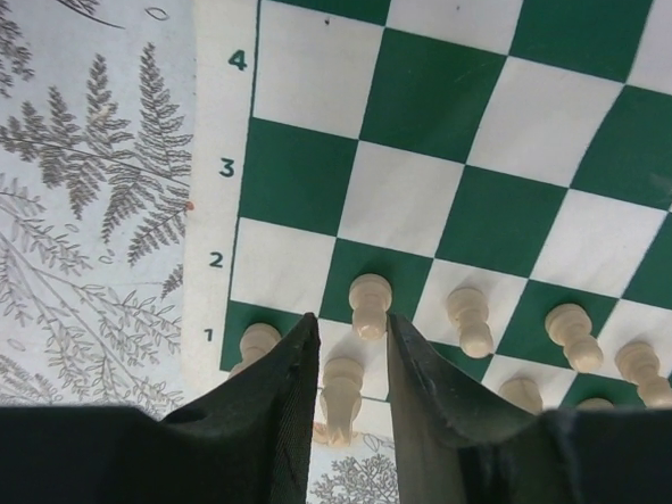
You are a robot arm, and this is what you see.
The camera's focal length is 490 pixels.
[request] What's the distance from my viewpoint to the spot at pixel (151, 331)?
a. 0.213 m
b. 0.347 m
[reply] a.
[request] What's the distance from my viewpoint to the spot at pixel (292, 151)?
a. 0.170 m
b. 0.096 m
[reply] a.
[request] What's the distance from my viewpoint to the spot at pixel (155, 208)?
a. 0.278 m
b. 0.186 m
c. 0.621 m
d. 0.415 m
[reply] b.
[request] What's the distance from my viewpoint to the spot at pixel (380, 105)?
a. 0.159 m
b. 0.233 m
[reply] a.
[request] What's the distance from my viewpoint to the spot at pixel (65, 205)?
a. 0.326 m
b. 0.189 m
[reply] b.
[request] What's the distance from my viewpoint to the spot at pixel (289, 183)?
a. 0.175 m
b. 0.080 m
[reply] a.
